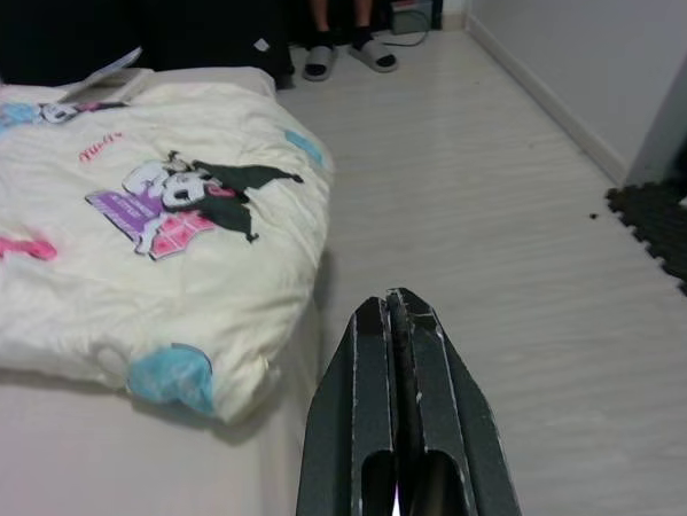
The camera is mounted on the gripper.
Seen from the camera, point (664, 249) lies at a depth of 1071 millimetres.
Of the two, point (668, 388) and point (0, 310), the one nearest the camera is point (0, 310).
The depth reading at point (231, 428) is 397 millimetres.
